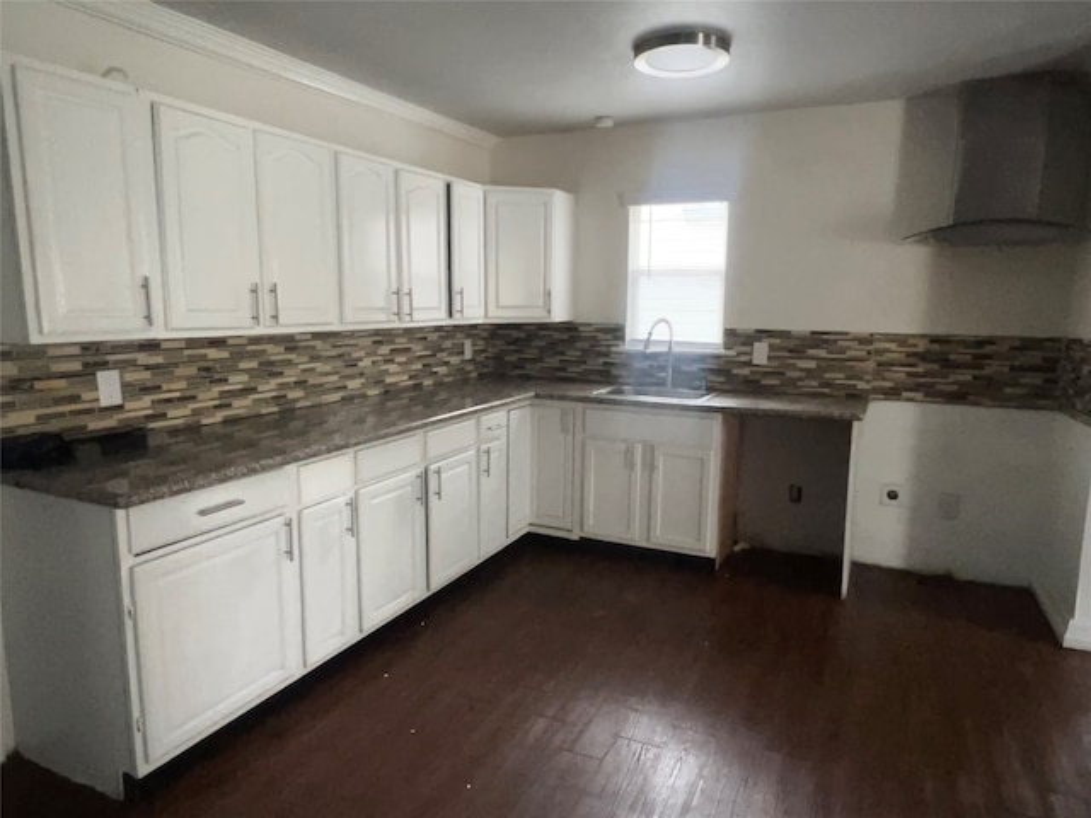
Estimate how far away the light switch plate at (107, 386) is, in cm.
235.4
